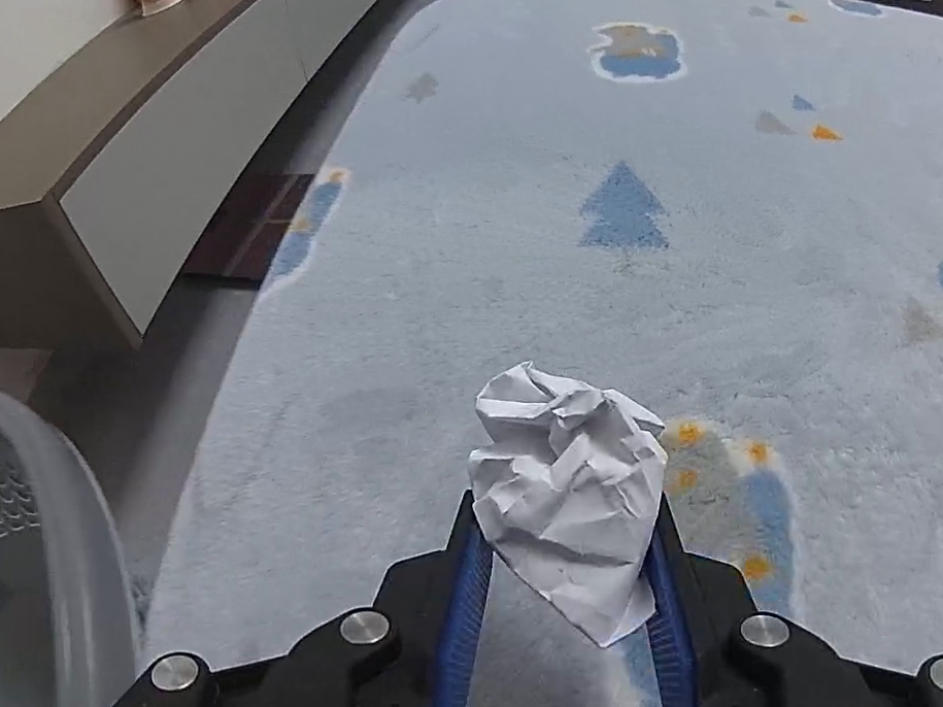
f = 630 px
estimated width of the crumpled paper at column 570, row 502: 3cm.
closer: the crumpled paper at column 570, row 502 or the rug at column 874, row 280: The crumpled paper.
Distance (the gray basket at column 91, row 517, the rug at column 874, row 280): 28cm.
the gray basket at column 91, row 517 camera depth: 15cm.
